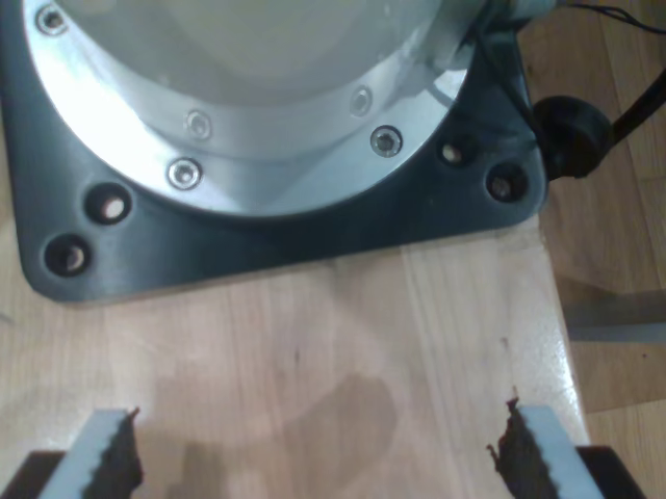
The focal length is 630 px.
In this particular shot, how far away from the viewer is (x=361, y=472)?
0.582 feet

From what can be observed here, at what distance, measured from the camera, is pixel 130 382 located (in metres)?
0.17

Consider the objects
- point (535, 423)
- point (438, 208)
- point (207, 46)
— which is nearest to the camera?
point (207, 46)

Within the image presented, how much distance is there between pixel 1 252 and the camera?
17.4 cm

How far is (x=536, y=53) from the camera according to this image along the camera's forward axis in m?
1.00

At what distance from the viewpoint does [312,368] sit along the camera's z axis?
0.588 ft

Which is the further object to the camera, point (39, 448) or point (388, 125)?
point (39, 448)

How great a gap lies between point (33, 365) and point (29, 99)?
0.236 feet

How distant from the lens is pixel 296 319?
180 mm

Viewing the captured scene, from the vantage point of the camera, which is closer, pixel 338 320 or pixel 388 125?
pixel 388 125

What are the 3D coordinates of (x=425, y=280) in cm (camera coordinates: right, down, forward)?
(2.6, 0.8, 18.5)

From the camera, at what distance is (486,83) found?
17.0 centimetres

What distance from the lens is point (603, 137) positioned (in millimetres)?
187

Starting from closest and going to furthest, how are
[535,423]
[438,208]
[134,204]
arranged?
[535,423]
[134,204]
[438,208]

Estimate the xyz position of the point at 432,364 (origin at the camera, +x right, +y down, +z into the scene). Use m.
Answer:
(0.028, 0.032, 0.182)

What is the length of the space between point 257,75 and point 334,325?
0.10 m

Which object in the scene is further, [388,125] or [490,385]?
[490,385]

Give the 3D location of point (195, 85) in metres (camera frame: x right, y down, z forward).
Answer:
(-0.021, -0.025, 0.096)

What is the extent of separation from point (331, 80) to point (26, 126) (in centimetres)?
11.4

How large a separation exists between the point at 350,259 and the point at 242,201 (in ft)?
0.13

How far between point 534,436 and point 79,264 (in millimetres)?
124

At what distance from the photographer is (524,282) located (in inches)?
7.38

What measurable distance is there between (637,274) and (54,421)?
0.94 m
